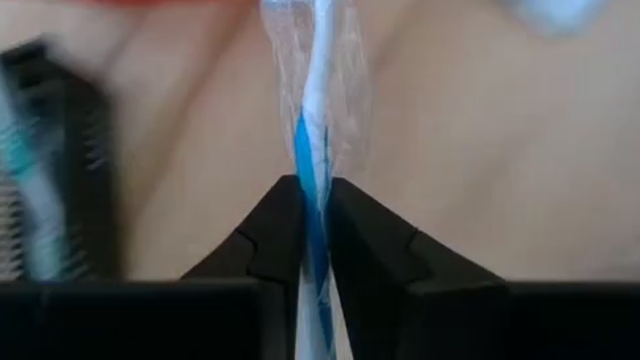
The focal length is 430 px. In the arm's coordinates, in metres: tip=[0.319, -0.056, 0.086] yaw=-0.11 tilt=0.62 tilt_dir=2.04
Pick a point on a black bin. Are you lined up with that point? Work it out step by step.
Black bin: at (8, 188)
Going straight down, the gripper lands at: (375, 197)
Error right in the image ≈ -0.199 m
Error up in the image ≈ 0.006 m
Image right, in the arm's axes = (cos(yaw), sin(yaw)) = (cos(-0.11), sin(-0.11)) = (0.994, -0.110)
Image up, in the arm's axes = (-sin(yaw), cos(yaw)) = (0.110, 0.994)
Move = error right × image right + error up × image up = -0.199 × (0.994, -0.110) + 0.006 × (0.110, 0.994) = (-0.197, 0.028) m
Goal = tip + move = (0.319, -0.056) + (-0.197, 0.028) = (0.122, -0.028) m
Length of the move = √((-0.197)² + 0.028²) = 0.199 m
Lined up (within 0.02 m)? 0.199 ≥ 0.02, so no
